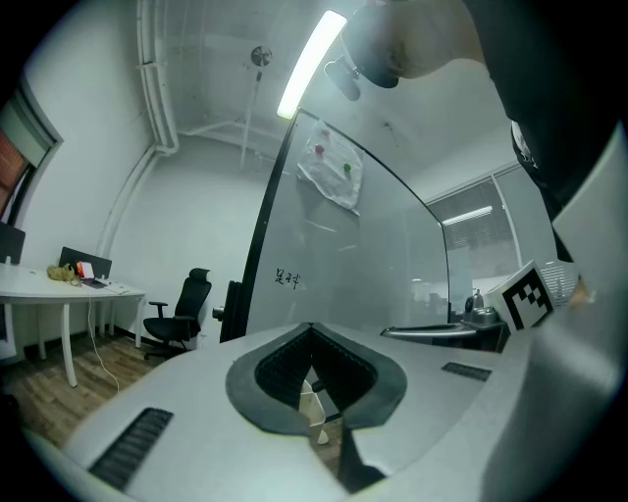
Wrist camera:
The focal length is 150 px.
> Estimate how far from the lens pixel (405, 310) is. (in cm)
45 cm
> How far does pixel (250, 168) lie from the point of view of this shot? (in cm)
229 cm
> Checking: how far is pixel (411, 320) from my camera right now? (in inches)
18 in
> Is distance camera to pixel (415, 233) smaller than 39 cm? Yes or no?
no
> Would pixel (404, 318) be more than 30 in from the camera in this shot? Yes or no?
no
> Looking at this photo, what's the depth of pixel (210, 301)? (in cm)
171 cm
